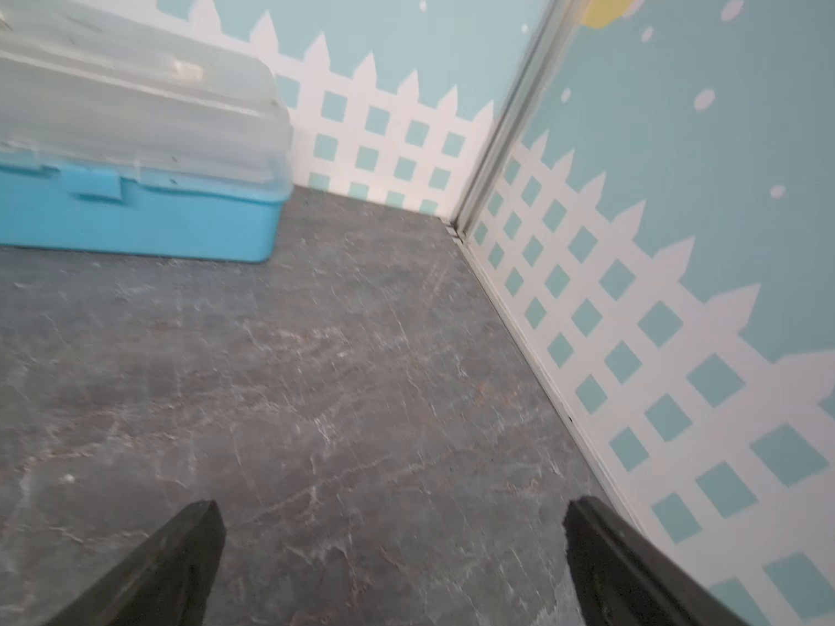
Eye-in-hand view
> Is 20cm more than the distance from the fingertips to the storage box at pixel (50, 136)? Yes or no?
No
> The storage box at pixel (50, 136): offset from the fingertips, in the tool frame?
22.3cm to the left / 8.0cm up / 19.7cm forward
